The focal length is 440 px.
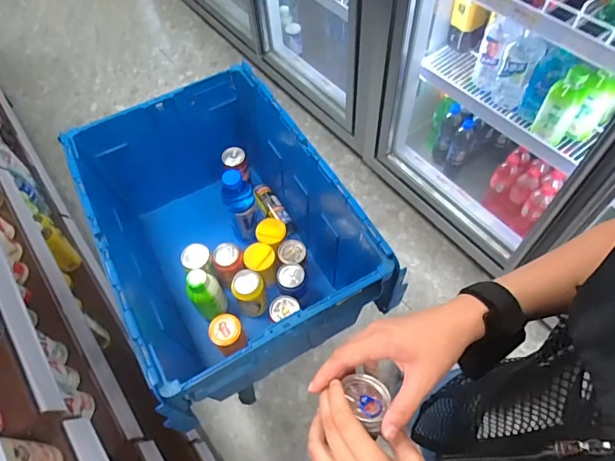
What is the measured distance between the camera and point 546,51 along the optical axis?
1016 millimetres

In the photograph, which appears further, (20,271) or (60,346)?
(20,271)

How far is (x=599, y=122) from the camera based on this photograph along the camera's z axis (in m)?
1.038

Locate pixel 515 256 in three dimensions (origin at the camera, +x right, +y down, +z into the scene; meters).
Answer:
(0.574, 0.073, 1.216)

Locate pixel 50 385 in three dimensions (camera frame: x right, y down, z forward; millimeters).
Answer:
(-366, 222, 629)

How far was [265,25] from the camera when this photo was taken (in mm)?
1762

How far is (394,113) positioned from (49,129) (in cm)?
153.1

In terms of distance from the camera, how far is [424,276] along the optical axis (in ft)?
4.807

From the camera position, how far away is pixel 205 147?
3.492ft

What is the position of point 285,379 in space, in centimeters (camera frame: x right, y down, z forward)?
(-6.6, 44.2, 131.3)

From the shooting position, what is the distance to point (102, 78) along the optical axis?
6.869ft

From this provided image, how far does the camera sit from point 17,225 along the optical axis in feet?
3.625

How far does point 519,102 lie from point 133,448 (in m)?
1.167

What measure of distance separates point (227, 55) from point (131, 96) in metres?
0.484

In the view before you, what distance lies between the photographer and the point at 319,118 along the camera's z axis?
174.9 centimetres

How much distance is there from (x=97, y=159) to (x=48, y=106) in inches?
54.75

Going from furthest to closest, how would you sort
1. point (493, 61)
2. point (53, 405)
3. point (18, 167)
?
1. point (18, 167)
2. point (493, 61)
3. point (53, 405)

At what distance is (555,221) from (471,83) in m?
0.441

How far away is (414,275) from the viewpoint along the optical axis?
4.821 ft

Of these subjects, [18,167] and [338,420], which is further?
[18,167]

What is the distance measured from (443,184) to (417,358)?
1.114 meters

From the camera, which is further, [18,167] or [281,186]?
[18,167]

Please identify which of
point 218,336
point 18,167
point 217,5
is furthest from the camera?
point 217,5
